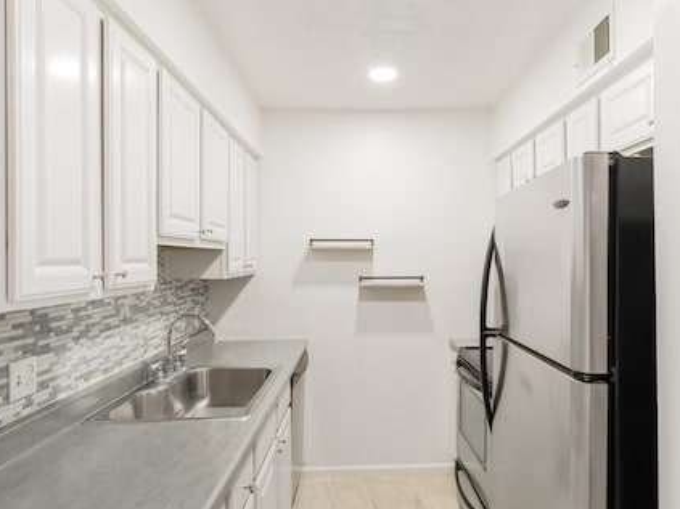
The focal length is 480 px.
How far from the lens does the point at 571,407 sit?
121 centimetres

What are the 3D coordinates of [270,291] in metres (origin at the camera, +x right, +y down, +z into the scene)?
(-0.48, 0.26, 3.44)

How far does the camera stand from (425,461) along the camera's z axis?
3410 millimetres

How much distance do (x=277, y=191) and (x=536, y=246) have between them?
2327 mm

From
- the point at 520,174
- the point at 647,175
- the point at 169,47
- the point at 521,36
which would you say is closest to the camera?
the point at 647,175

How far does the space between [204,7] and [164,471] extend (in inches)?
71.1

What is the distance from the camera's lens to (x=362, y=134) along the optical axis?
3450mm

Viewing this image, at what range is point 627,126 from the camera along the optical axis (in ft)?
5.34

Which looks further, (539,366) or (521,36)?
(521,36)

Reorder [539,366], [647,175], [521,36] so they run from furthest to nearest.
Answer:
[521,36] → [539,366] → [647,175]

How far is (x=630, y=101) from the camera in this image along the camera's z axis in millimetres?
1603

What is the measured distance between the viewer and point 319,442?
3432 mm

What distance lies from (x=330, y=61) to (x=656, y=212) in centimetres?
200

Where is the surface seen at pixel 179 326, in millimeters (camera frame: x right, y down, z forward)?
(-939, 422, 2895)

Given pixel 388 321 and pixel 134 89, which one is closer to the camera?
pixel 134 89

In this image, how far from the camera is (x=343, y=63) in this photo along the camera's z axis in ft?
8.57

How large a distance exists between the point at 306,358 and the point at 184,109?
5.92 feet

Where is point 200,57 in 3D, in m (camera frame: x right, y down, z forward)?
(-0.59, -0.84, 2.05)

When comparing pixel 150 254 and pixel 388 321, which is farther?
pixel 388 321

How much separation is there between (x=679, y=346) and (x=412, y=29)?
5.90 feet

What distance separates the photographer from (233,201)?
8.94 feet

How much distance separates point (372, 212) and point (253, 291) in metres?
1.02

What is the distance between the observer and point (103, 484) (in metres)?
1.20
